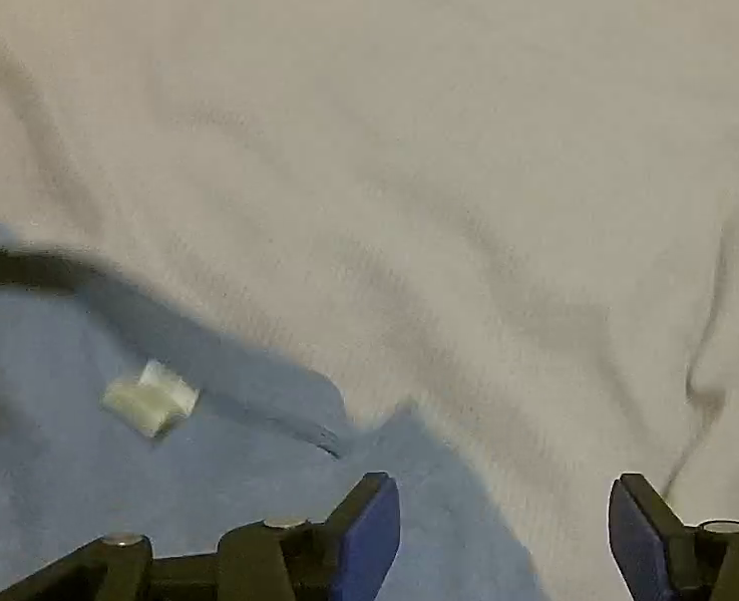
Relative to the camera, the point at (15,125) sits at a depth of 34 cm.
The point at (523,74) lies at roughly 44 cm from the camera.
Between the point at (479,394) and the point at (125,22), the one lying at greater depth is the point at (125,22).
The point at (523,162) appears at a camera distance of 40 cm.
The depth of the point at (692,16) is 52 cm.
